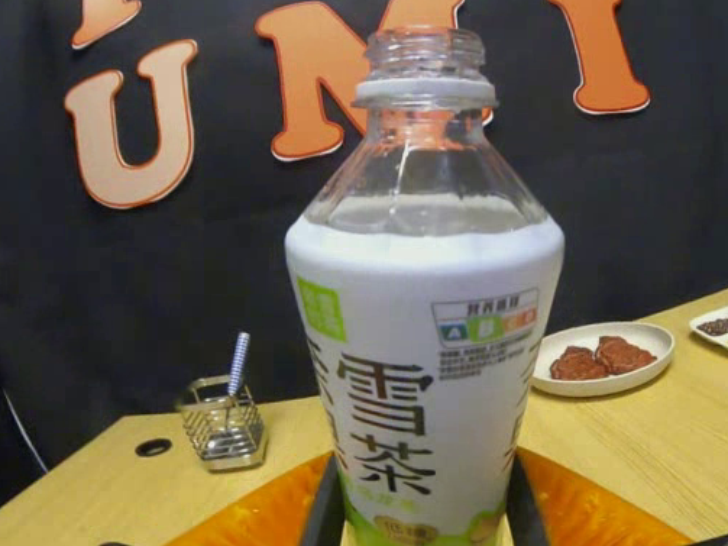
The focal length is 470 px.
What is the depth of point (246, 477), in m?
0.412
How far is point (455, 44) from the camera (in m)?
0.088
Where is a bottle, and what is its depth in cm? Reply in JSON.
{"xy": [421, 241], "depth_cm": 8.0}
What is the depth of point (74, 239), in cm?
65.6
